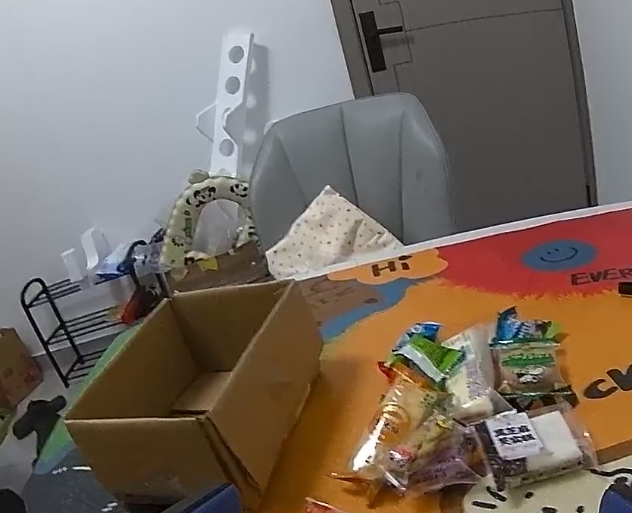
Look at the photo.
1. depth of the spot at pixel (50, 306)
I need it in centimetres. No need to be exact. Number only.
253
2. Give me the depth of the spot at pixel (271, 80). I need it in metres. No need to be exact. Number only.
2.11
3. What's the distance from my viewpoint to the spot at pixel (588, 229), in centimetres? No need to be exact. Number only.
69
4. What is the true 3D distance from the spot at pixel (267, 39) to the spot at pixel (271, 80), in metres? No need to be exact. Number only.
0.16
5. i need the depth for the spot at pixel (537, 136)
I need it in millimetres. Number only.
2101
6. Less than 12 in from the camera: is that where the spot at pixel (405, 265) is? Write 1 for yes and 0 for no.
0
